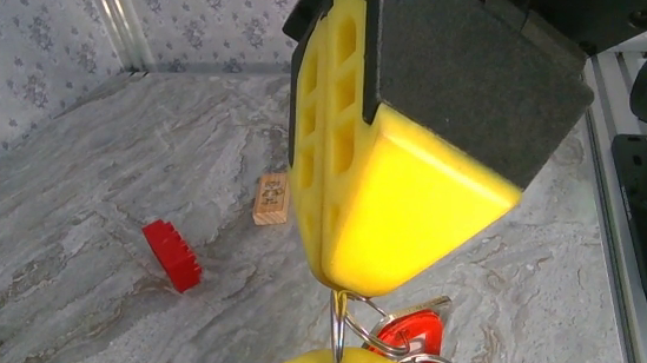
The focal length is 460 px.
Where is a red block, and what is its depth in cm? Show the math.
Pixel: (176, 257)
Endpoints: (159, 262), (187, 245)
Span in pixels = sqrt((187 - 159)**2 + (262 - 245)**2) = 33 px
Actual span ~ 2.6 cm
Distance from the camera = focal length * actual span / span in pixels = 460 * 2.6 / 33 = 36.2 cm
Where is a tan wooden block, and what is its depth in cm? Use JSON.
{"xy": [272, 195], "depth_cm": 44.3}
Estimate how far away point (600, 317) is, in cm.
31.2
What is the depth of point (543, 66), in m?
0.094
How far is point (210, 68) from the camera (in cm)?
81.9
